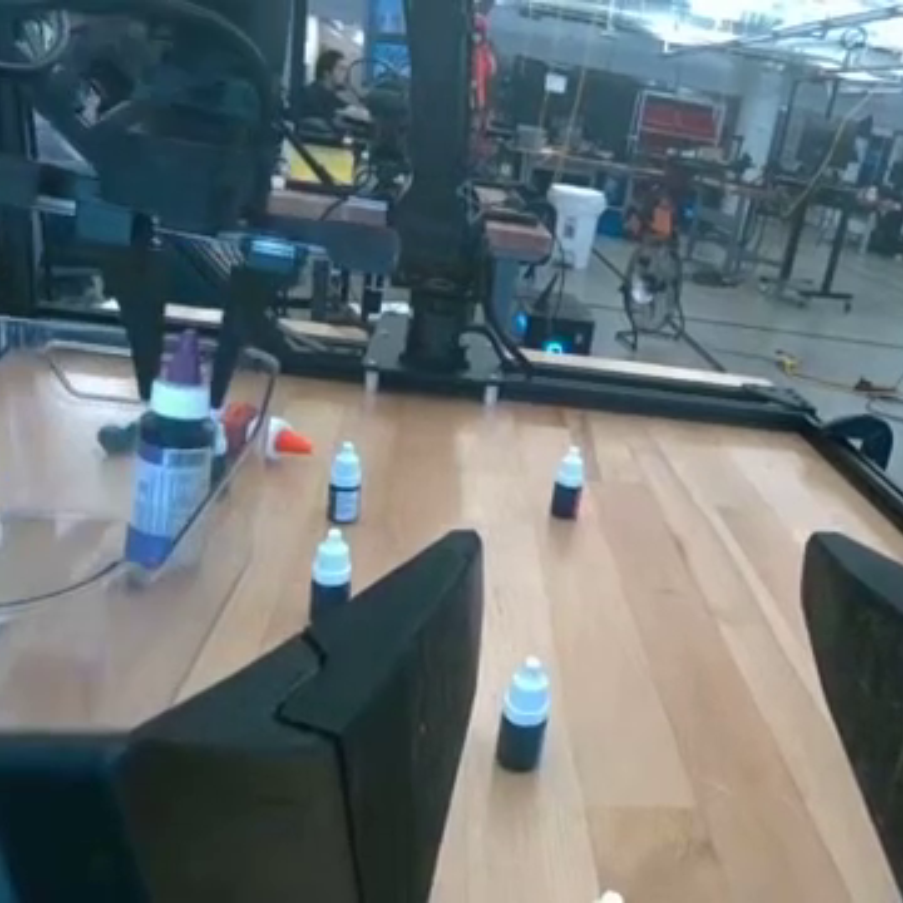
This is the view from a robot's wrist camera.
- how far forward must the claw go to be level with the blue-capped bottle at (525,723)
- Roughly 16.7 centimetres.
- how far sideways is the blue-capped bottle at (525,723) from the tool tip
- Probably 2.9 centimetres left.
